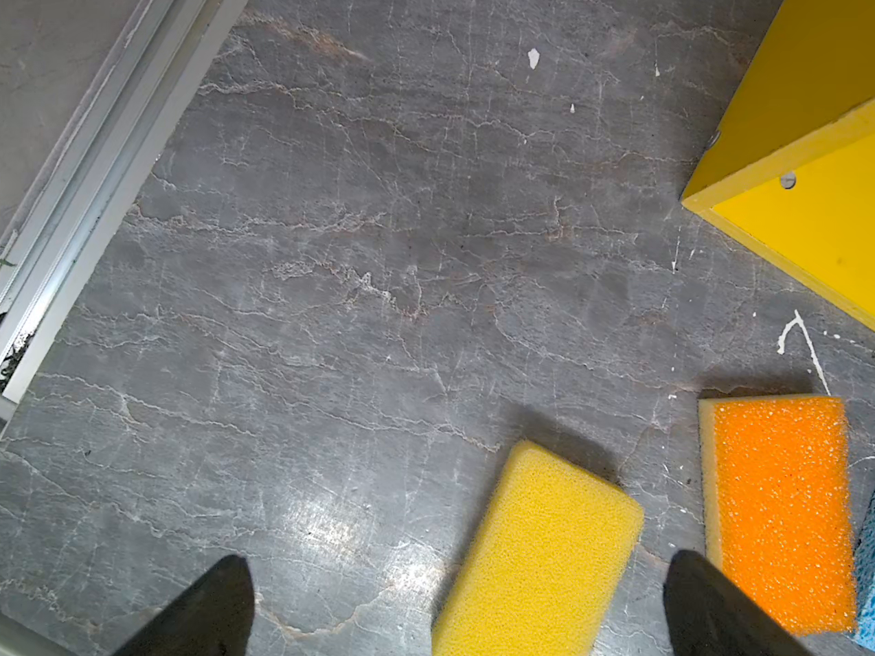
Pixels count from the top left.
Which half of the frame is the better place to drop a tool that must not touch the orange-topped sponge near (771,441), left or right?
left
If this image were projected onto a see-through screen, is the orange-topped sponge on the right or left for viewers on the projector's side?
right
